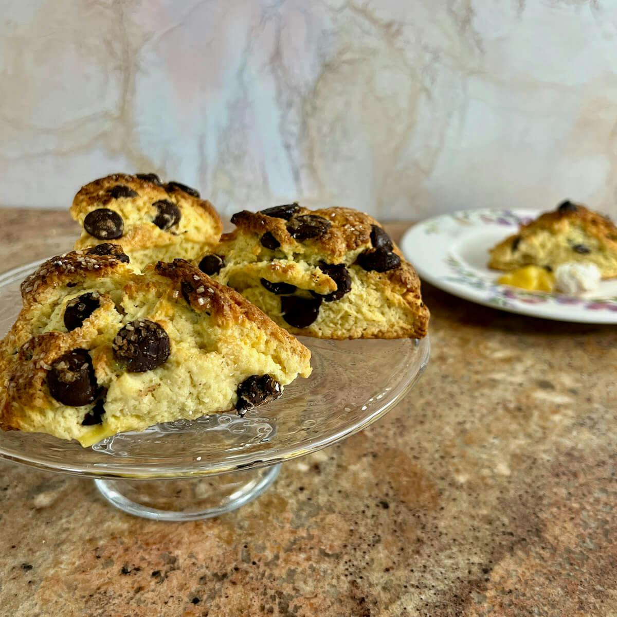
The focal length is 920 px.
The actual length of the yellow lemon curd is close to 39 mm.
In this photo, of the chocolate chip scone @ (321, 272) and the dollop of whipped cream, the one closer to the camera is the chocolate chip scone.
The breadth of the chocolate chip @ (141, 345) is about 20 mm.
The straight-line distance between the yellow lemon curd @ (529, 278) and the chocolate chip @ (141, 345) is 345 mm.
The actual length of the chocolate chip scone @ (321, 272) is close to 104 mm.
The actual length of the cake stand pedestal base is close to 76 mm.
